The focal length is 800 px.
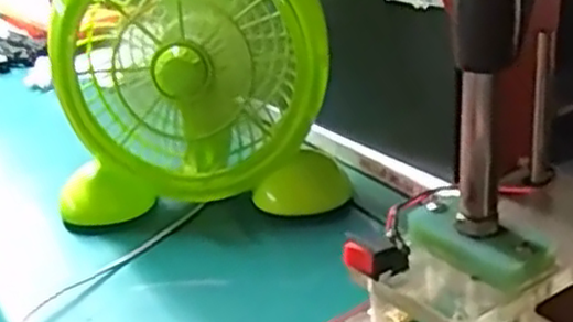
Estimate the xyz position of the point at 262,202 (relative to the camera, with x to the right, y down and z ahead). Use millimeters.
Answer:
(-21, 36, 692)

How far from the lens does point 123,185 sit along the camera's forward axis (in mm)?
722

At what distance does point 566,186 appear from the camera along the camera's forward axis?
406mm

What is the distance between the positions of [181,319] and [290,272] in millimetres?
92

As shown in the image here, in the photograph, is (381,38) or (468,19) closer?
(468,19)

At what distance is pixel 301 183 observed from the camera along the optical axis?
0.70 m

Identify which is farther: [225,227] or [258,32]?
[258,32]

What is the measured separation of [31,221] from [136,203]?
0.59 metres

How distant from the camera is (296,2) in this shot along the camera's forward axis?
695 millimetres

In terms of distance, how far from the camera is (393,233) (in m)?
0.34

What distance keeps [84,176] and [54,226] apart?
581 mm

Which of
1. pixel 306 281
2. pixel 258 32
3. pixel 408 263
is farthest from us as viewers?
pixel 258 32

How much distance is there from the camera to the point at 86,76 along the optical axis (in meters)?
0.72

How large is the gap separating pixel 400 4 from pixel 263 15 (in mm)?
146

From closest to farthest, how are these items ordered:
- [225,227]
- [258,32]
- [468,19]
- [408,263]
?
[468,19] < [408,263] < [225,227] < [258,32]

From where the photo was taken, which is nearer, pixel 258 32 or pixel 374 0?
pixel 374 0

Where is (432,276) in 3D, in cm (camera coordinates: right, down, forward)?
(6.7, 5.3, 37.1)

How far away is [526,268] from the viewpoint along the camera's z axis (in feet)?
1.04

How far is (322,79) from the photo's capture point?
0.67 metres

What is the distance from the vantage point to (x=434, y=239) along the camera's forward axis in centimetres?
34.0

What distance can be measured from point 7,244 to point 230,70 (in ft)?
2.44

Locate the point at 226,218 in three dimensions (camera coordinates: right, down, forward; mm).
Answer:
(-54, 51, 704)

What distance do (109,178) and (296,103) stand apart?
18.9cm
